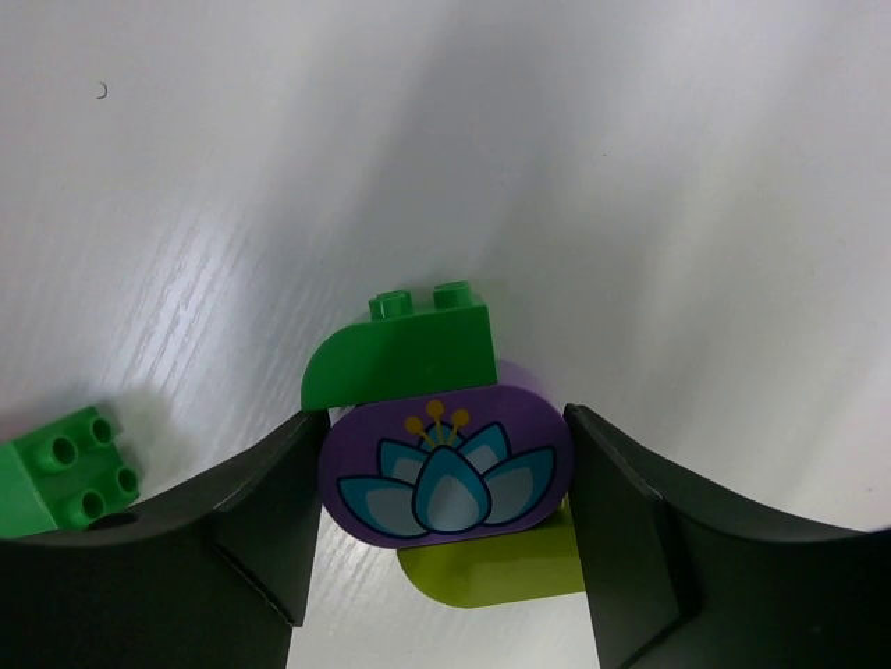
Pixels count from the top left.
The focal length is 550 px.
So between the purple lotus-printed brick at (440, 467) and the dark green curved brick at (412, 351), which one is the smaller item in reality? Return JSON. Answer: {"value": "dark green curved brick"}
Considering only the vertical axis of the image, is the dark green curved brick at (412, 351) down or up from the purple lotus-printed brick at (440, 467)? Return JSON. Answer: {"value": "up"}
